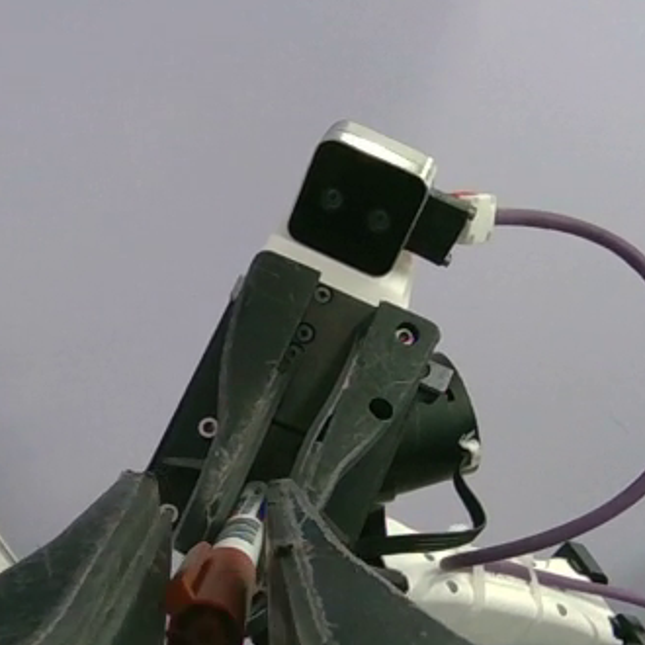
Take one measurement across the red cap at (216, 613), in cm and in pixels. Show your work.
Actual size ≈ 1.2 cm
Edge pixels: (165, 604), (246, 619)
Apparent size = √((246 − 165)² + (619 − 604)²) = 82 px
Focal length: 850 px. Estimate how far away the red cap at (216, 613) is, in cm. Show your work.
Distance = focal length × actual size ÷ apparent size = 850 × 1.2 ÷ 82 = 12.4 cm
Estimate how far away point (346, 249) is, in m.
0.301
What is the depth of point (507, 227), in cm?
80.7
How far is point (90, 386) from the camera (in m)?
0.853
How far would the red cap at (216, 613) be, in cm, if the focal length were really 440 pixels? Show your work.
Distance = focal length × actual size ÷ apparent size = 440 × 1.2 ÷ 82 = 6.4 cm
